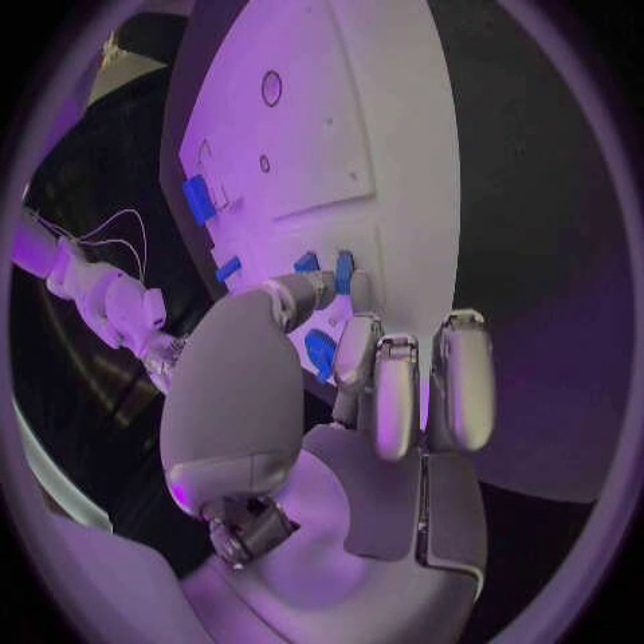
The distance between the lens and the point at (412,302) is 4.9 inches.
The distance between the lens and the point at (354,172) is 3.7 inches.
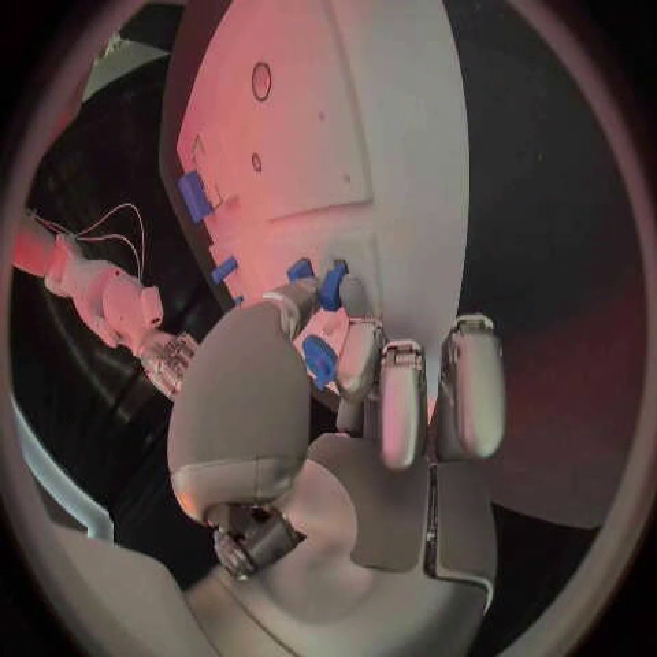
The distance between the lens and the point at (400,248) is 3.9 inches.
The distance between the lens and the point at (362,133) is 2.8 inches.
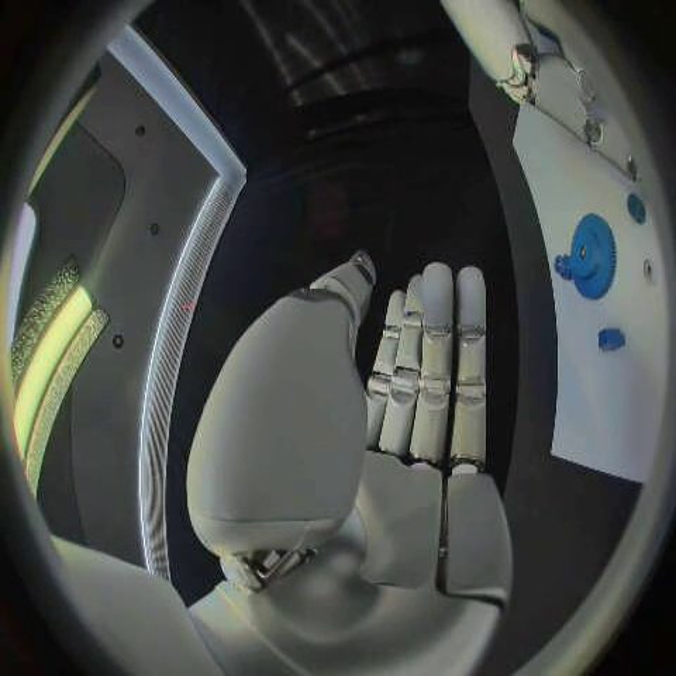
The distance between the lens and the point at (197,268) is 48.2 inches.
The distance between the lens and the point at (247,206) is 49.6 inches.
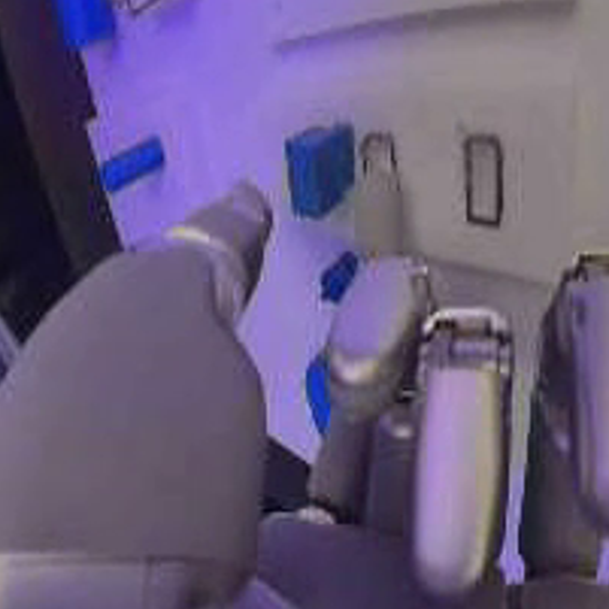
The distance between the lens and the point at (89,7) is 7.9 inches.
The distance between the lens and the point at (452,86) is 4.3 inches.
